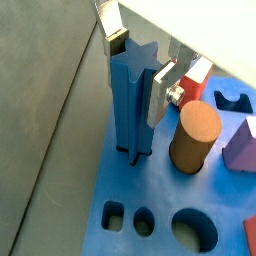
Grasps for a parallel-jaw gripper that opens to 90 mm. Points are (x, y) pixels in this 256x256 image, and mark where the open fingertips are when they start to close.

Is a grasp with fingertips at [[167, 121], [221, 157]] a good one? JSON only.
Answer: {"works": true}

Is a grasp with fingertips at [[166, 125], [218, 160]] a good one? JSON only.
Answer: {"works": true}

